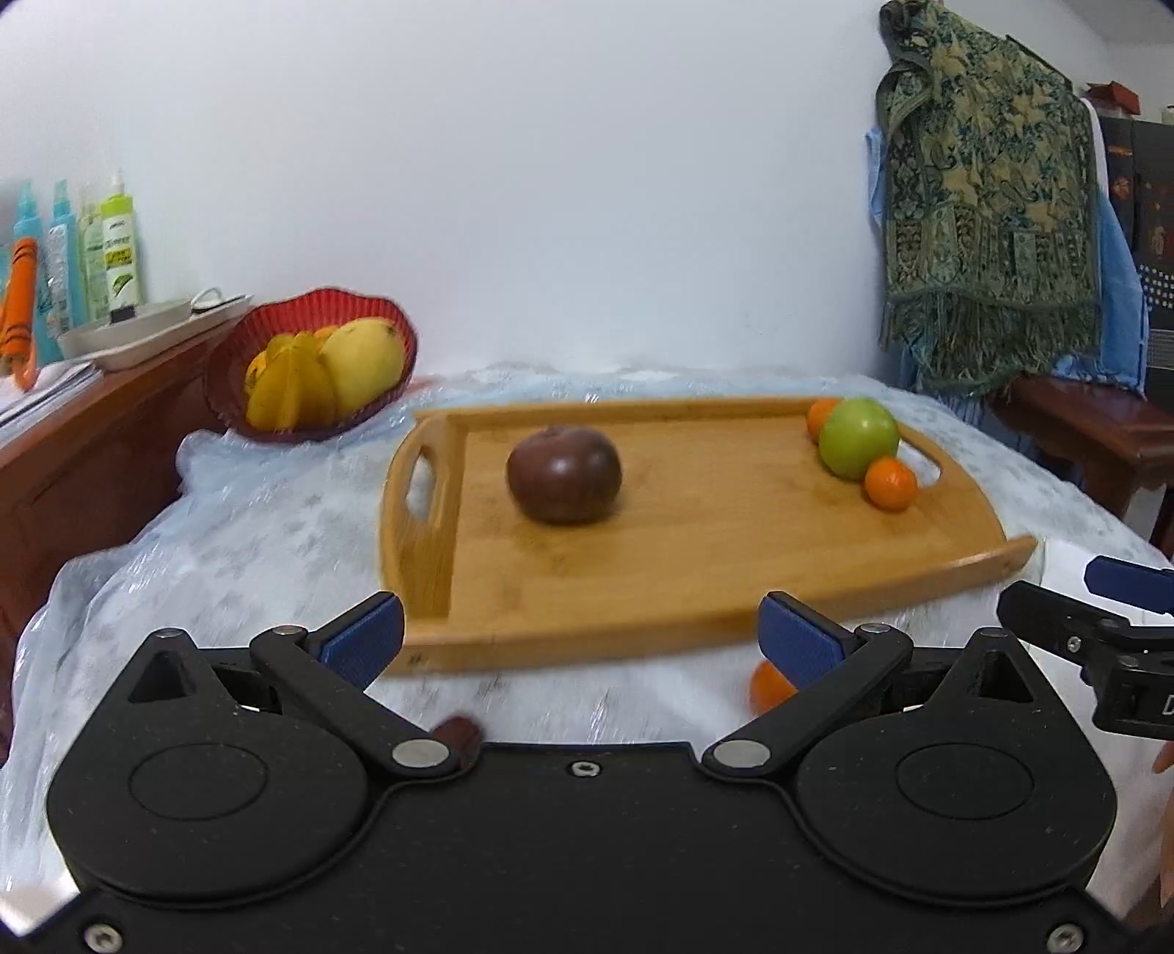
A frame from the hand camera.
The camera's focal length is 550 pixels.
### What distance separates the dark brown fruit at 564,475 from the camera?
292 mm

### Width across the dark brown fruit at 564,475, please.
64 mm

